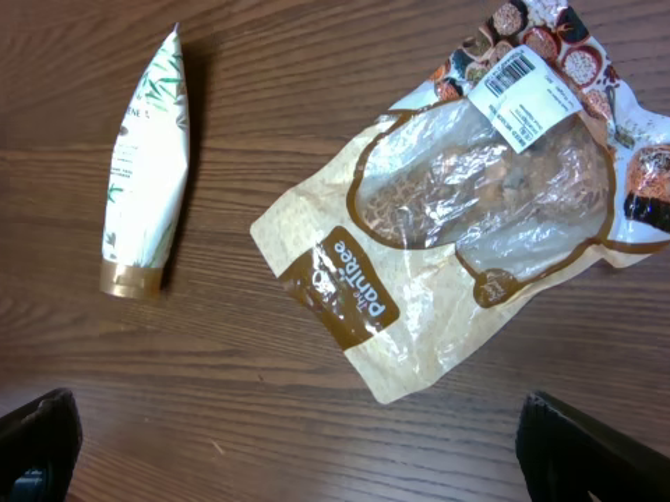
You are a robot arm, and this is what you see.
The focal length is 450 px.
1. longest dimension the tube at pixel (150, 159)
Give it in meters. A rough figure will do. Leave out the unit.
0.20
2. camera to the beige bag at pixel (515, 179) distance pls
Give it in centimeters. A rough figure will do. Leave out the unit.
24
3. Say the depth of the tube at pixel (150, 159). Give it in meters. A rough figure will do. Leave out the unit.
0.35
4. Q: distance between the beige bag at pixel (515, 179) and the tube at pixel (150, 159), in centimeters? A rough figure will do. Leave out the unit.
25
